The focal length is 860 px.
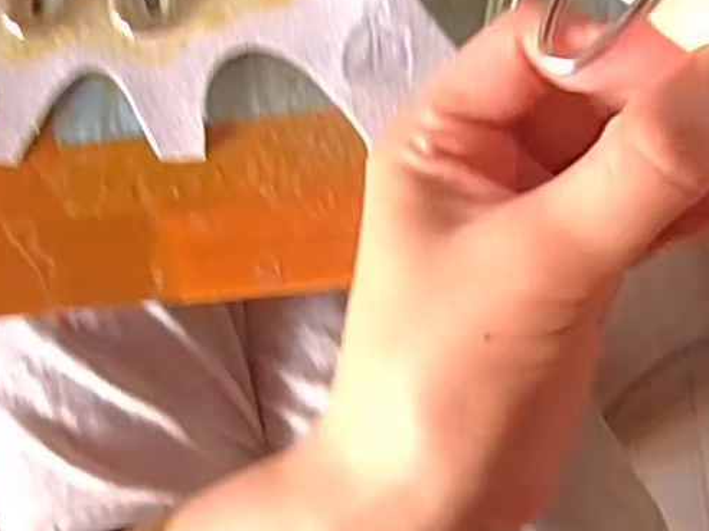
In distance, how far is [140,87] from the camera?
25.5cm

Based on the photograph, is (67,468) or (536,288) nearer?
(536,288)

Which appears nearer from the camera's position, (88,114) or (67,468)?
(88,114)

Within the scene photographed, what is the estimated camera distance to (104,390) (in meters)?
0.42

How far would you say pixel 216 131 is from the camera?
0.26m

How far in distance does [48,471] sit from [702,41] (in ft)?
1.24

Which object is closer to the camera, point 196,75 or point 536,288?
point 536,288

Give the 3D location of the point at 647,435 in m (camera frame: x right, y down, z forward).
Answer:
(0.331, 0.190, 1.023)

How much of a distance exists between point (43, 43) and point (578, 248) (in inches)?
7.21

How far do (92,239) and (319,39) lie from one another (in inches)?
3.69

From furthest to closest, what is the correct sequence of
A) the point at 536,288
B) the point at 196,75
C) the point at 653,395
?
the point at 653,395 > the point at 196,75 > the point at 536,288

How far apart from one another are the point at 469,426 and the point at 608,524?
0.29m

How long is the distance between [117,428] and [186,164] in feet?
0.70

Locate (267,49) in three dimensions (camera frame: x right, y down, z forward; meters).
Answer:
(-0.027, -0.065, 0.252)

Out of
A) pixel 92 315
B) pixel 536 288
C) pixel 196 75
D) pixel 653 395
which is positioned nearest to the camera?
pixel 536 288

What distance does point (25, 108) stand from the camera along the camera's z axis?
0.26 metres

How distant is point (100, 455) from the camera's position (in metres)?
0.43

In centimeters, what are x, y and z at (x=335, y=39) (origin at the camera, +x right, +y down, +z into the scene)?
(-0.6, -6.7, 24.9)

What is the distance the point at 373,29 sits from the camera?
0.25m

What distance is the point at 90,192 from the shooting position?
263 mm

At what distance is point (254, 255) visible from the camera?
260mm

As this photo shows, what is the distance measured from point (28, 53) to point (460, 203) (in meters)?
0.15

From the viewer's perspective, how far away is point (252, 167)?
0.26 m
